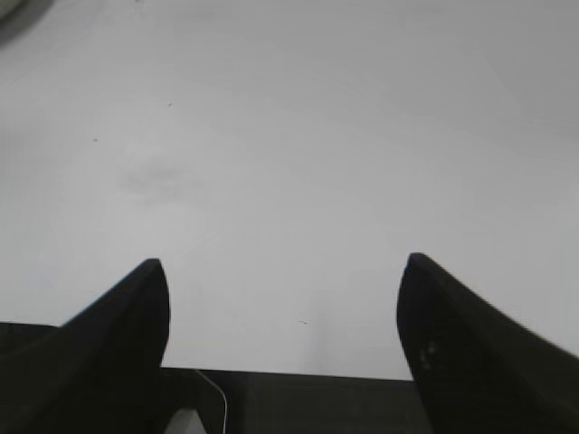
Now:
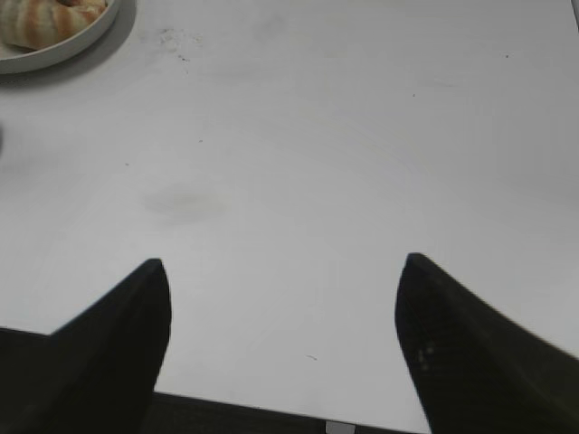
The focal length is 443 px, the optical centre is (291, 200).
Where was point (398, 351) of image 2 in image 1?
[383, 310]
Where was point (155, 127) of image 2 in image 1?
[116, 94]
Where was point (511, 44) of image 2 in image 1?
out of view
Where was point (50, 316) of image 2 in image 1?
[48, 307]
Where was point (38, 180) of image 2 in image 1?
[3, 166]
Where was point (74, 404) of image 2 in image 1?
on the gripper
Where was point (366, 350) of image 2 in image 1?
[354, 312]
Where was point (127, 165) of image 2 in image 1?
[94, 140]
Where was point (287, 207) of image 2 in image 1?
[268, 174]
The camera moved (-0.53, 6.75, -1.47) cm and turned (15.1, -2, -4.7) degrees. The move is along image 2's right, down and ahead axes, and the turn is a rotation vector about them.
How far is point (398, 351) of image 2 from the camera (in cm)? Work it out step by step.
In image 1: (383, 310)
Lens distortion: small
With the camera's turn undone = (383, 310) rotated by (-15.1, 2, 4.7) degrees = (395, 457)
Parallax in y = 457 - 351 = 106 px
Pixels from centre = 457 - 200 = 257 px
Depth = (focal length * move down - pixels from centre * move ahead) / parallax = (443 * 6.75 - 257 * (-1.47)) / 106 = (2990.25 - (-377.79)) / 106 = 3368.04 / 106 = 31.8 cm
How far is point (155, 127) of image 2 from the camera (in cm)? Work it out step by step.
In image 1: (116, 94)
Lens distortion: small
With the camera's turn undone = (116, 94) rotated by (-15.1, 2, 4.7) degrees = (143, 200)
Parallax in y = 200 - 127 = 73 px
Pixels from centre = 200 - 200 = 0 px
Depth = (focal length * move down - pixels from centre * move ahead) / parallax = (443 * 6.75 - 0 * (-1.47)) / 73 = (2990.25 - 0) / 73 = 2990.25 / 73 = 41.0 cm
